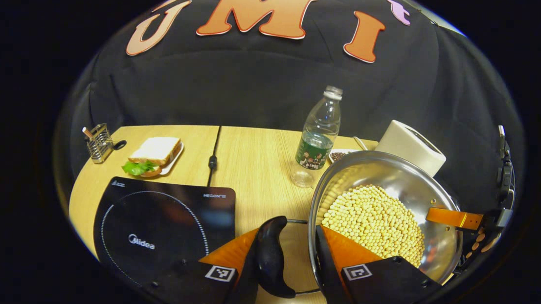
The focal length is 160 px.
1. Out of the surface at (246, 46) and the cooktop @ (164, 225), which is closer in?
the cooktop @ (164, 225)
2. Estimate the real-world distance between the surface at (280, 96) and the pot @ (390, 176). A rough figure will do.
approx. 17 inches
3. What's the z-distance of the pot @ (390, 176) from the camera? A rough figure will do.
approx. 8 inches
4. Quick check: how far is the cooktop @ (164, 225) from the surface at (305, 195)? A rough figure will do.
approx. 11 inches
